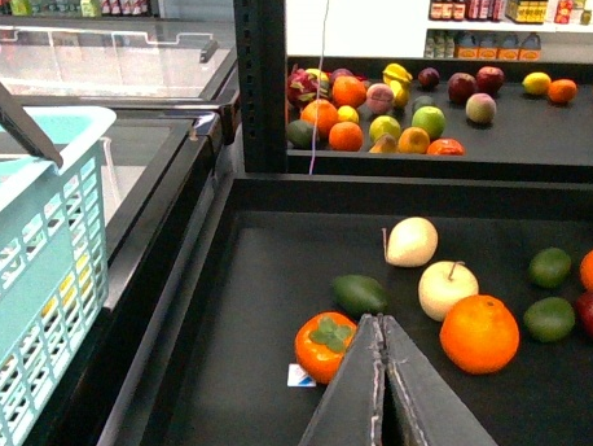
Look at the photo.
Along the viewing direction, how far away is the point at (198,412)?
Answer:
62.3 cm
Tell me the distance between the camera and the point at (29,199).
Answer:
34.3 cm
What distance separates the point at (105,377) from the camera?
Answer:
50.4 cm
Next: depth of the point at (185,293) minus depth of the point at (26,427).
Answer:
32.0 cm
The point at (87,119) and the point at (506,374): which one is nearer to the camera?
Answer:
the point at (87,119)
